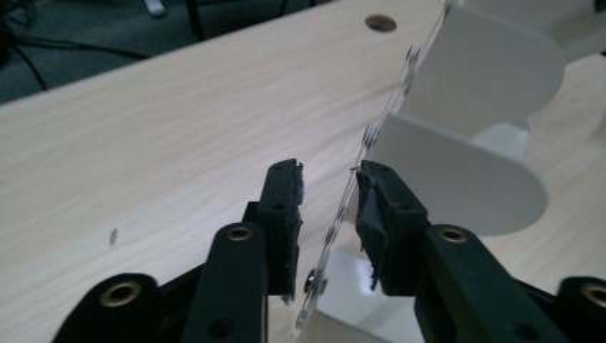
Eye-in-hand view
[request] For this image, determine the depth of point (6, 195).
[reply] 28.8 centimeters
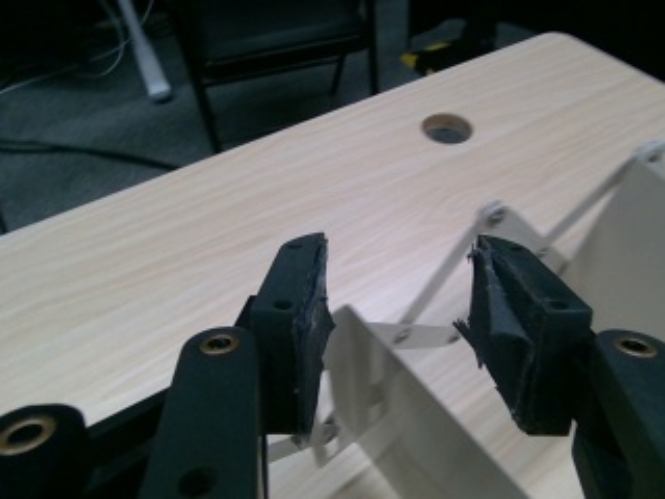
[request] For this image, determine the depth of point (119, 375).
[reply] 29.1 centimeters
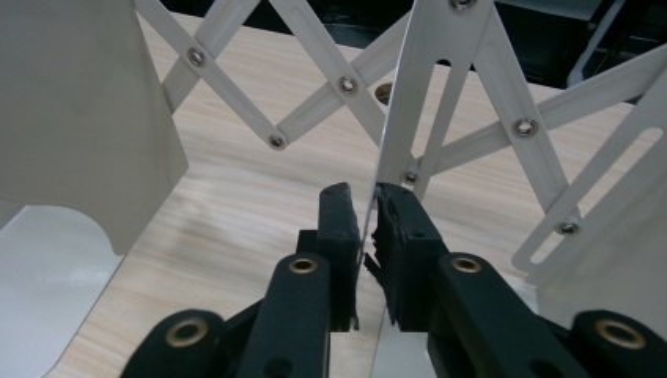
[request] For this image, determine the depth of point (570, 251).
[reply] 17.2 centimeters
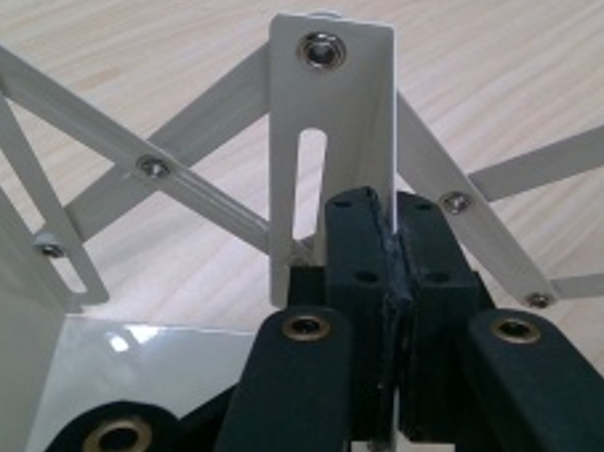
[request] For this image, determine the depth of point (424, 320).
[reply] 7.9 centimeters
